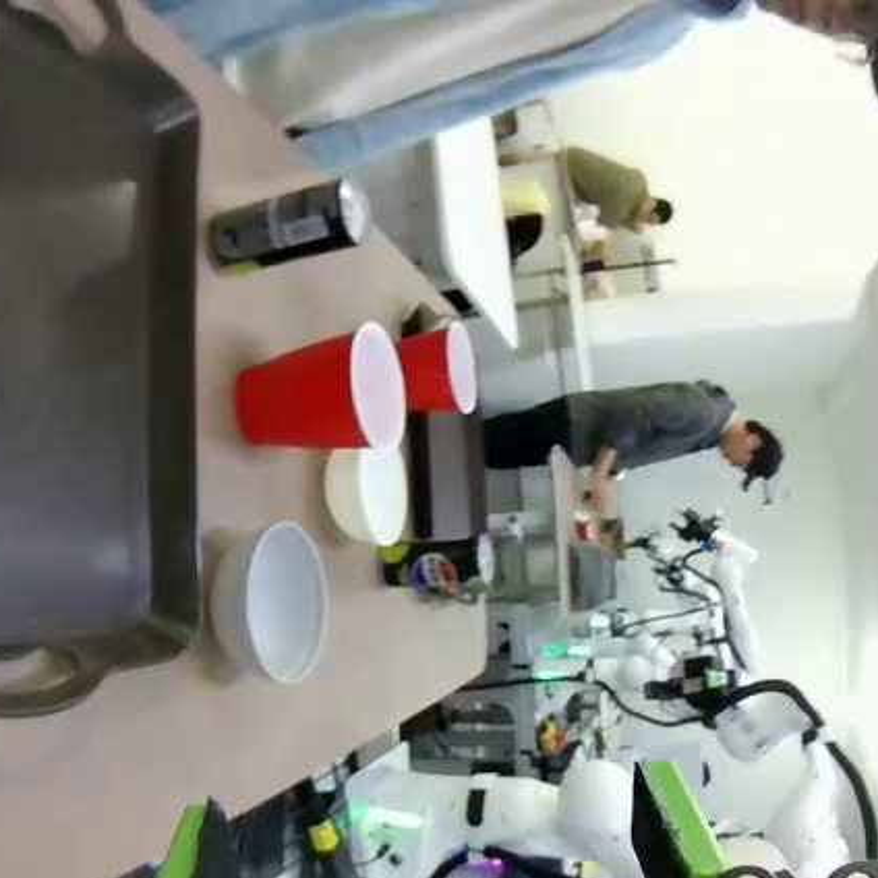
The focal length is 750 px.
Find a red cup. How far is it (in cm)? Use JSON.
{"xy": [330, 394], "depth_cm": 51.0}
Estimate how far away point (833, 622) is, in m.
4.26
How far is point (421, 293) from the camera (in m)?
1.03
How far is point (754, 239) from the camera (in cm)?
394.8
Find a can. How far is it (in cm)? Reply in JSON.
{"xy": [322, 218], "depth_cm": 49.2}
